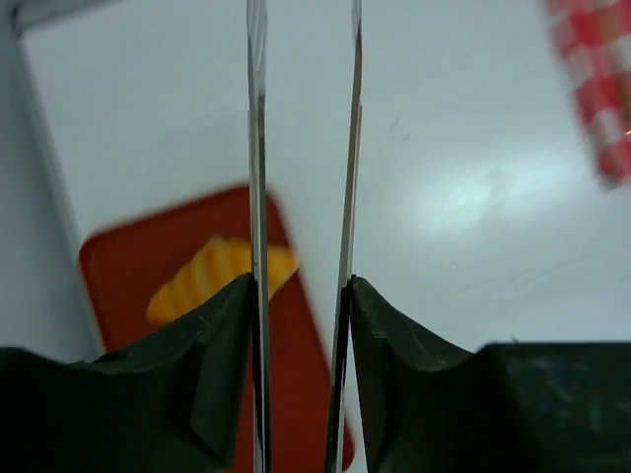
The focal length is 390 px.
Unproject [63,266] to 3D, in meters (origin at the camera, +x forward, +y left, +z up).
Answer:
(0.423, 0.283, -0.033)

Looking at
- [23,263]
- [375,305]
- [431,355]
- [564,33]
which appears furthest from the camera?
[23,263]

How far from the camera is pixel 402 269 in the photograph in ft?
1.240

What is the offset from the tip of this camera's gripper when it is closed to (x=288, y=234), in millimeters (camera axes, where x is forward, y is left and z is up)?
(236, 24, 21)

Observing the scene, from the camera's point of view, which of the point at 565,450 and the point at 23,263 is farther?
the point at 23,263

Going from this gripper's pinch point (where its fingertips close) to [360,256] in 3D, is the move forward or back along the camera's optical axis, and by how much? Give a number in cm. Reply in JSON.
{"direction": "forward", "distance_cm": 23.2}

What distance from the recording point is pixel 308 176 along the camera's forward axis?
0.384 meters

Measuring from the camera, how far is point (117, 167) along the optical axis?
398 millimetres

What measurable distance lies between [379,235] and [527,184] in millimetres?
149

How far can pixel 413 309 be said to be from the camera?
378 mm

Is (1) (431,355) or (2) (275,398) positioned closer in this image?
(1) (431,355)

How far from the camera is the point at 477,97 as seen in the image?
0.369 m

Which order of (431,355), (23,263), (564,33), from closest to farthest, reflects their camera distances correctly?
(431,355) < (564,33) < (23,263)

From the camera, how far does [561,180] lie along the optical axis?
1.194 ft

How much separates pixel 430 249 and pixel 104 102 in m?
0.365

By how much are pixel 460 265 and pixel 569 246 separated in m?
0.103

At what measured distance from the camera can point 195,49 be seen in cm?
39.0

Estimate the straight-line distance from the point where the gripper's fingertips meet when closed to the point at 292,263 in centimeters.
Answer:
21.3

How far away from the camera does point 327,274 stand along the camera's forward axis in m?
0.384

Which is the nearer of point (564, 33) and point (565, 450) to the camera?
point (565, 450)

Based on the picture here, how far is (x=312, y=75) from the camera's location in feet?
1.251

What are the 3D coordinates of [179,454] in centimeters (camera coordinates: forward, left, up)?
(7.4, 2.7, -4.2)

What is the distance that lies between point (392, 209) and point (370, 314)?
0.286m

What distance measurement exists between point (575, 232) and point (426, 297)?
0.503 feet

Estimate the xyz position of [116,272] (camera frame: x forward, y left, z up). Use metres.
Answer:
(0.398, 0.210, -0.037)

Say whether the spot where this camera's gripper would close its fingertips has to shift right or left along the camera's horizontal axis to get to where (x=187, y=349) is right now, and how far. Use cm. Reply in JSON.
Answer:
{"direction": "left", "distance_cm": 2.0}
